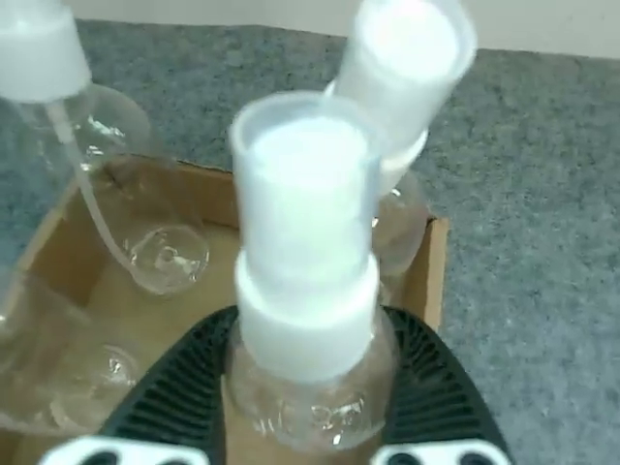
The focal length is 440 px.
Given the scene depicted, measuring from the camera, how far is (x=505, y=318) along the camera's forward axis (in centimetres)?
19.4

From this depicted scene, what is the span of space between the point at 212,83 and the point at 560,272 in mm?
214

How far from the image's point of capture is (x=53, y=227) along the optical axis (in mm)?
172

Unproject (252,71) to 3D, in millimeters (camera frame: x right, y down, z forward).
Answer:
(-42, -98, 266)

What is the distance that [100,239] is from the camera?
0.515ft

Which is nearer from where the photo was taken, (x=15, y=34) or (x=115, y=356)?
(x=15, y=34)

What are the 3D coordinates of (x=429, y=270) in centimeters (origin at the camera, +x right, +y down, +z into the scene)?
(4.1, 1.4, 16.4)

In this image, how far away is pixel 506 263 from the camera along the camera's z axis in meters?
0.207

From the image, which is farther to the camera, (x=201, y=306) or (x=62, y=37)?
(x=201, y=306)

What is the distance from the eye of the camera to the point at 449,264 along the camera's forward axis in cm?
20.7

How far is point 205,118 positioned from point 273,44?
2.76 inches

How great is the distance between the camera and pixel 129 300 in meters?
0.198

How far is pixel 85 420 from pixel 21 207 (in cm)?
11.8

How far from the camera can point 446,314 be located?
196 mm

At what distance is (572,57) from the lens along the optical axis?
10.70 inches

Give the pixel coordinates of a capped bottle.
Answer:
(304, 280)

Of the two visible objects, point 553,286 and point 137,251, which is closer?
point 137,251

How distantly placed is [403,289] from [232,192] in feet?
0.284
